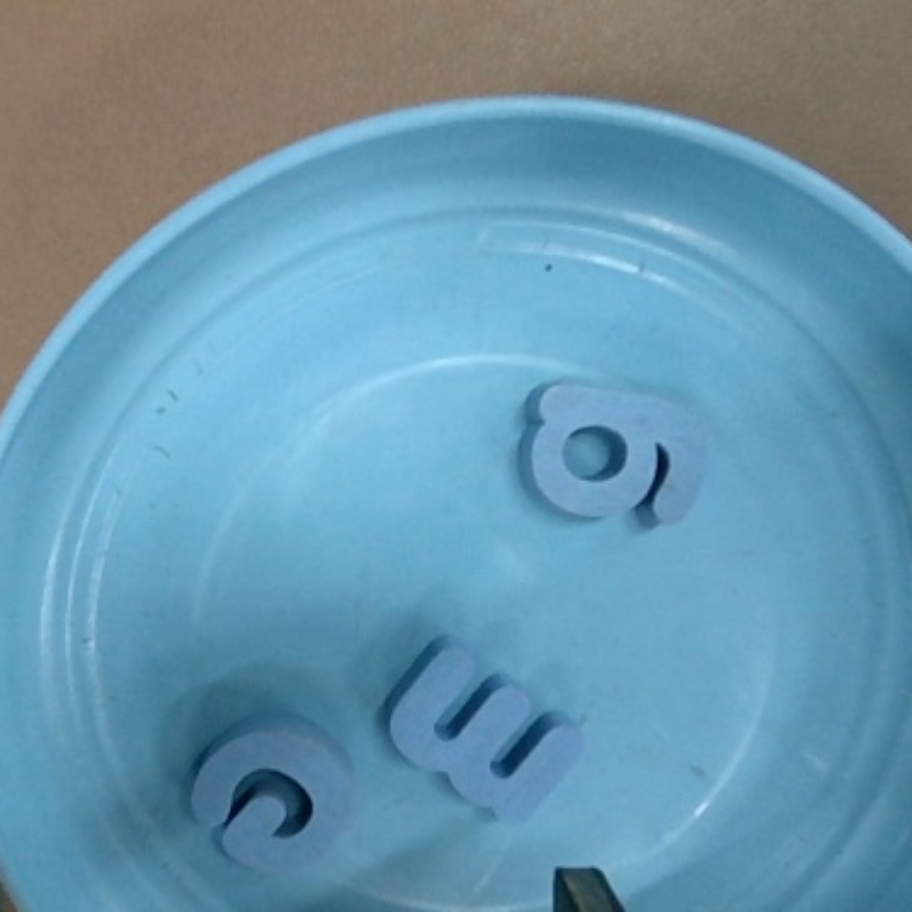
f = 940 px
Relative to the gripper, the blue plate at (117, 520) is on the left.
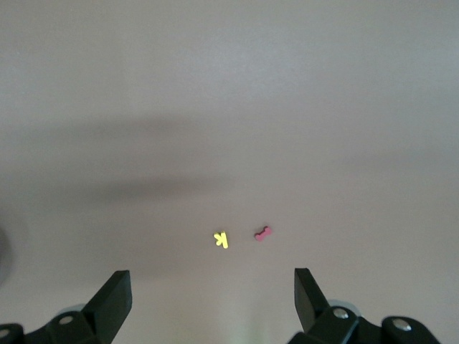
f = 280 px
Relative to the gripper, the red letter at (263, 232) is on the right.
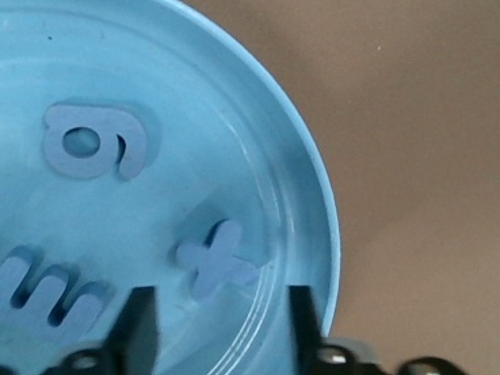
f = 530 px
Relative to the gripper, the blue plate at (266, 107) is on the right.
